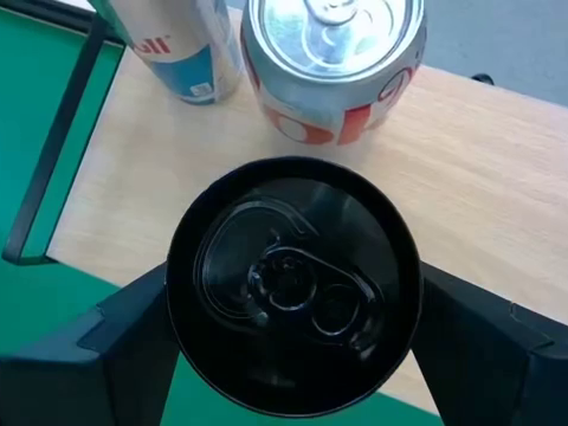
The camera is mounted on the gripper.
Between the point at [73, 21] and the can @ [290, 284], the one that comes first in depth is the can @ [290, 284].
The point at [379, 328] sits 86mm from the camera.
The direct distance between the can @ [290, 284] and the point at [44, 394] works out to 51mm.
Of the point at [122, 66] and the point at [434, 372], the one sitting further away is the point at [122, 66].
